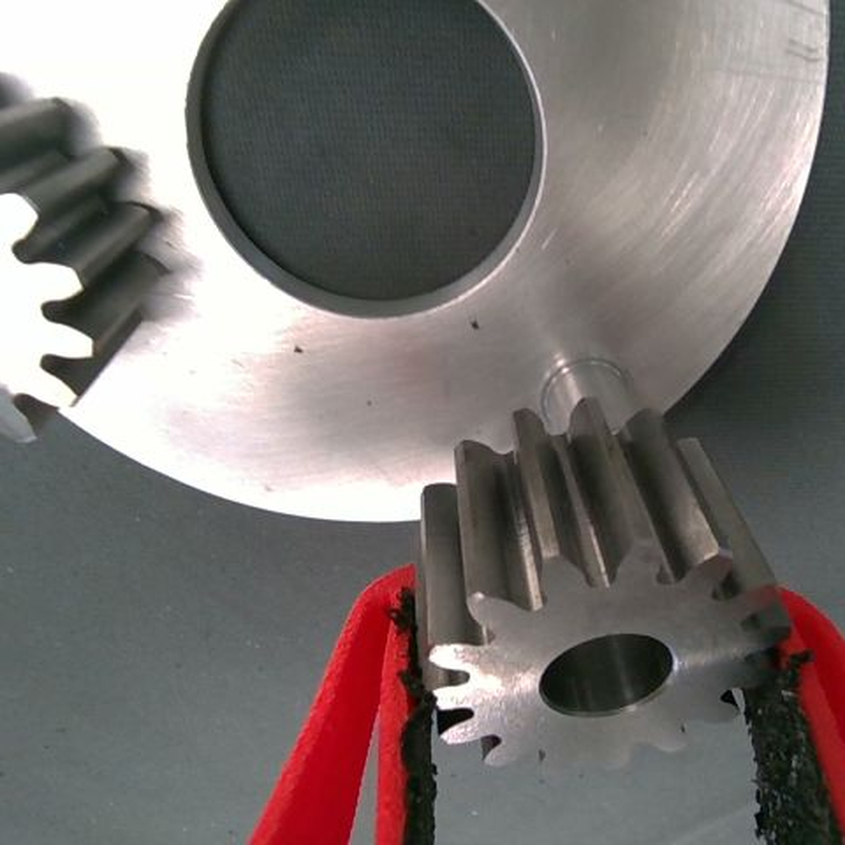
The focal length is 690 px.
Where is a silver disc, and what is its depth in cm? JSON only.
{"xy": [273, 400], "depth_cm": 11.5}
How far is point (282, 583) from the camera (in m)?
0.147
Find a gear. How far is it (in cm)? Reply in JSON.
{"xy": [46, 280], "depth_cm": 7.4}
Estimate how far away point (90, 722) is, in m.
0.162
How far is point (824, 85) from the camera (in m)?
0.100
